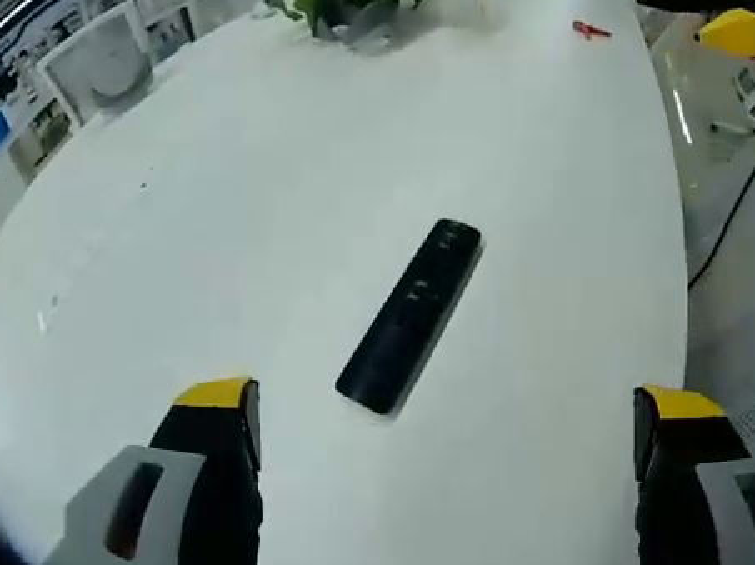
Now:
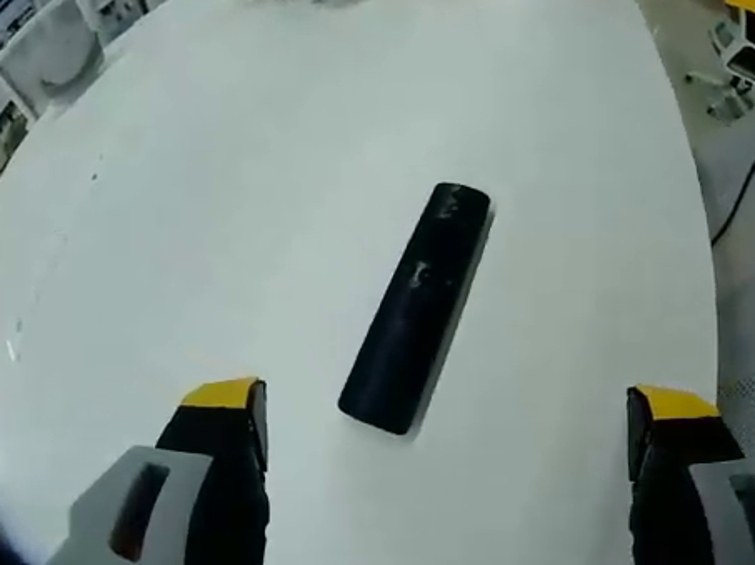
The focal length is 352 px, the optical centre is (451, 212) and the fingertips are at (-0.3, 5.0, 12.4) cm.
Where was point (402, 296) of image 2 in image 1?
[399, 306]
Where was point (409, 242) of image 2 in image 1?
[409, 264]
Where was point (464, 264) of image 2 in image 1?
[454, 284]
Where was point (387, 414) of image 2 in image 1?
[375, 397]
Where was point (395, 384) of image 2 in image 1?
[384, 374]
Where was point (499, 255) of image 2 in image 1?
[485, 281]
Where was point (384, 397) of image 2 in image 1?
[373, 384]
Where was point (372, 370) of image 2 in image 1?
[366, 362]
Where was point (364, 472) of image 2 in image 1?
[350, 446]
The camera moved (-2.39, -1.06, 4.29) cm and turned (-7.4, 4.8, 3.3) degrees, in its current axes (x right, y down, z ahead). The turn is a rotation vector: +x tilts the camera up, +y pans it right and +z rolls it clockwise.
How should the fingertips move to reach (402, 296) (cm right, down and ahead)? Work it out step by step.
Match in image 1: (399, 306)
Lens distortion: small
With the camera's turn undone = (399, 306) rotated by (7.4, -4.8, -3.3) degrees = (374, 263)
Disparity in y = 263 - 296 = -33 px
Pixels from centre = 263 - 212 = 51 px
Depth = (focal length * move down - pixels from centre * move ahead) / disparity = (352 * (-1.06) - 51 * 4.29) / (-33) = (-373.12 - 218.79) / (-33) = -591.91 / (-33) = 17.9 cm
Right of the camera = (x - centre x) * depth / focal length = (402 - 451) * 17.9 / 352 = -2.5 cm
Down from the camera = (y - centre y) * depth / focal length = (296 - 212) * 17.9 / 352 = 4.3 cm
From the fingertips = (right, down, depth) - fingertips = (-2.5, 4.3, 17.9) - (-0.3, 5.0, 12.4) = (-2.2, -0.7, 5.5) cm
Would the fingertips close on that exact spot? no
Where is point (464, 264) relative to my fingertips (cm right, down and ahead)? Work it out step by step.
Match in image 1: (454, 284)
Lens distortion: small
With the camera's turn undone = (454, 284) rotated by (7.4, -4.8, -3.3) degrees = (427, 238)
Disparity in x = 427 - 464 = -37 px
Pixels from centre = 427 - 451 = -24 px
Depth = (focal length * move right - pixels from centre * move ahead) / disparity = (352 * (-2.39) - (-24) * 4.29) / (-37) = (-841.28 - (-102.96)) / (-37) = -738.32 / (-37) = 20.0 cm
Right of the camera = (x - centre x) * depth / focal length = (464 - 451) * 20.0 / 352 = 0.7 cm
Down from the camera = (y - centre y) * depth / focal length = (264 - 212) * 20.0 / 352 = 3.0 cm
From the fingertips = (right, down, depth) - fingertips = (0.7, 3.0, 20.0) - (-0.3, 5.0, 12.4) = (1.0, -2.0, 7.6) cm
Would the fingertips close on that exact spot? no
